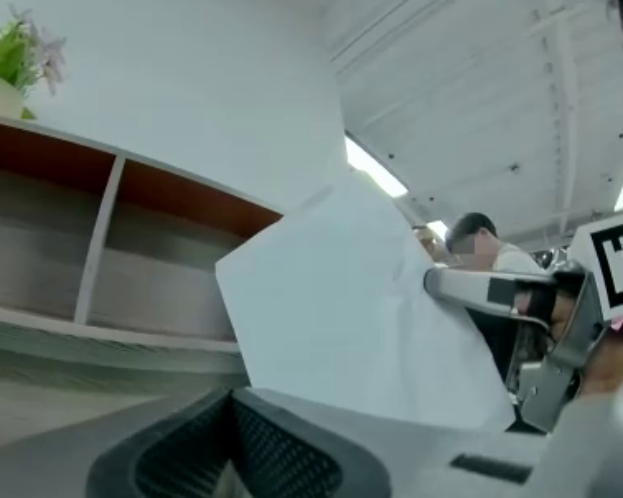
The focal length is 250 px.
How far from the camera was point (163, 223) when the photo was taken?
0.377 meters

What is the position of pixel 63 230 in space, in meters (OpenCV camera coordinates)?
(-0.361, -0.038, 0.250)

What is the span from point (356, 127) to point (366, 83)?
1.569ft

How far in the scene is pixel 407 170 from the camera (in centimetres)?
308.9

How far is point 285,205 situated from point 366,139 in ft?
7.510

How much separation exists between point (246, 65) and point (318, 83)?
0.392 meters

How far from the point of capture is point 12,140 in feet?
0.494

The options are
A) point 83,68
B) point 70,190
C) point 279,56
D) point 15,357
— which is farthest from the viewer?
point 279,56

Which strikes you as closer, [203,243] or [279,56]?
[203,243]

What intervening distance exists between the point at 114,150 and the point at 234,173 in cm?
31.1

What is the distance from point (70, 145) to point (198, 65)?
1.644 feet

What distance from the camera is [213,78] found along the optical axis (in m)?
0.560

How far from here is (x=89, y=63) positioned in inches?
12.73

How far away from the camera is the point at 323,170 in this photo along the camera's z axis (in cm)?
78.9

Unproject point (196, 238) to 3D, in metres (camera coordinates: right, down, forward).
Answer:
(-0.205, -0.022, 0.419)

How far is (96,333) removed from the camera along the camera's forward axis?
17.5 centimetres

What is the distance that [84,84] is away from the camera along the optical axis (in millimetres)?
312

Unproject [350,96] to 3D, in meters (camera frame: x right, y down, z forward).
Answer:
(0.396, -1.324, 2.104)

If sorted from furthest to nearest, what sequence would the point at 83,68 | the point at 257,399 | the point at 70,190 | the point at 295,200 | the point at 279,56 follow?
the point at 279,56 > the point at 295,200 > the point at 83,68 > the point at 70,190 > the point at 257,399

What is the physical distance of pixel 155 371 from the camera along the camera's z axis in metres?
0.306

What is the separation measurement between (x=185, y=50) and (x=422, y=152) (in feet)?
9.186

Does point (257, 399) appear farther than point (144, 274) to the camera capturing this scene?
No

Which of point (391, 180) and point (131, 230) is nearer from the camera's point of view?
point (131, 230)
